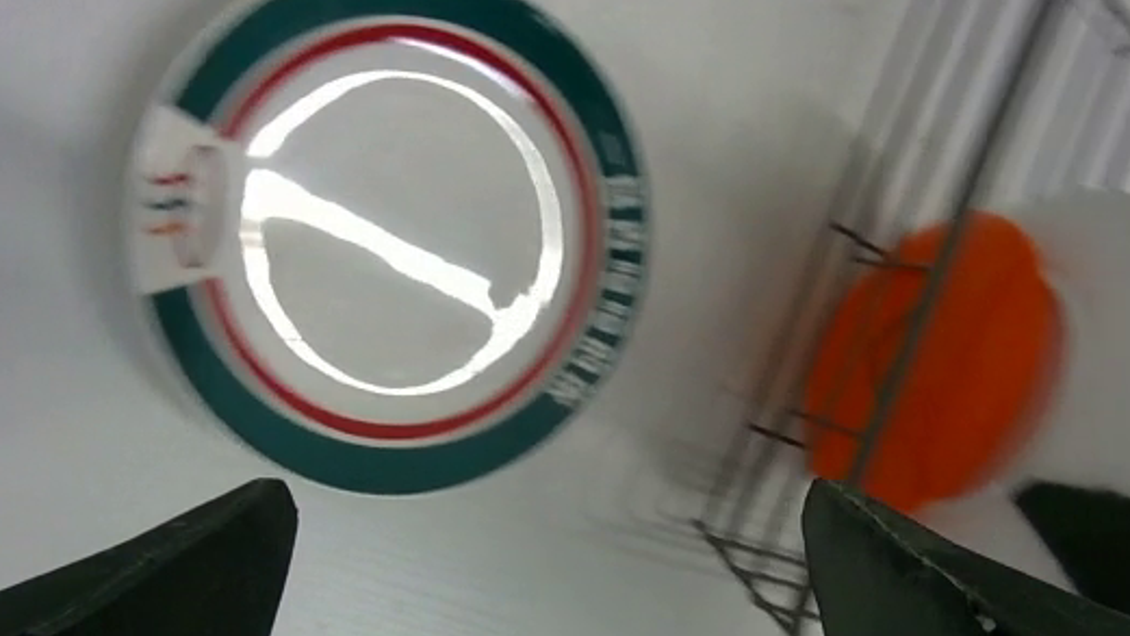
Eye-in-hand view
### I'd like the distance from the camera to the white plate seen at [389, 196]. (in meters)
Looks like 0.318 m.

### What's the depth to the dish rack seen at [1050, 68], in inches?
I'd estimate 19.2 in.

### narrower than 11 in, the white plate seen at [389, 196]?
yes

